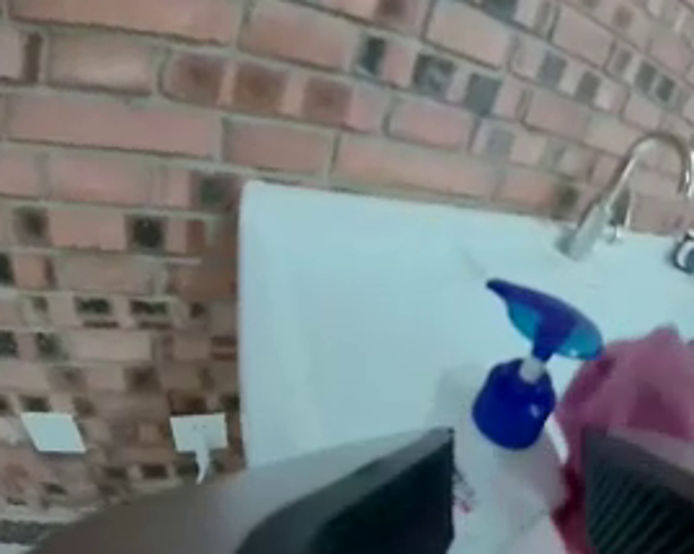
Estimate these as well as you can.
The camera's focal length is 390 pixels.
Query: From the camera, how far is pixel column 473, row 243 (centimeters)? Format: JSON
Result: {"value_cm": 52.7}
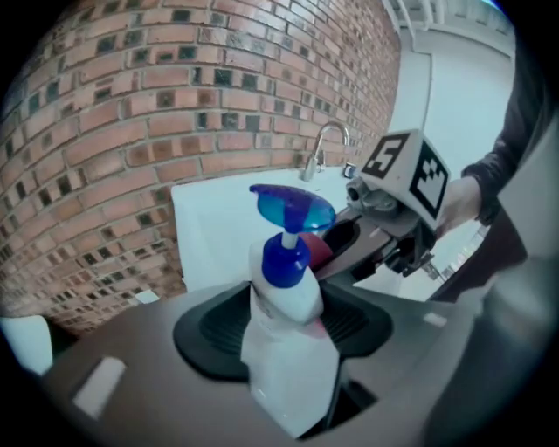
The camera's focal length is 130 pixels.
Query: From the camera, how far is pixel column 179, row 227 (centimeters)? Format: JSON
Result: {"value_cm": 23.7}
